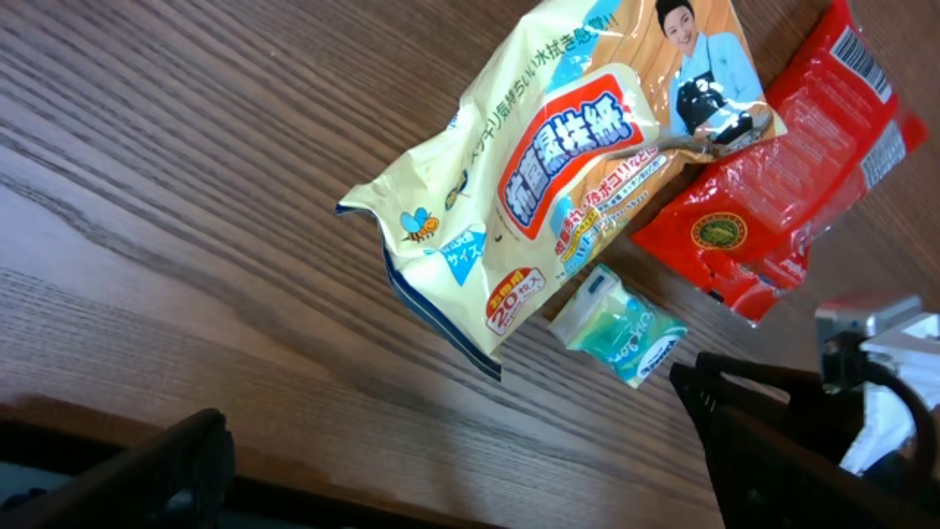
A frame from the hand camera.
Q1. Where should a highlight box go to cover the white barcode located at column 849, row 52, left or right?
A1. Right.

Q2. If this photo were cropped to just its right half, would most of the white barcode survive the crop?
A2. Yes.

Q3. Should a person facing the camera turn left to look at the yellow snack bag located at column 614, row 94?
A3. Yes.

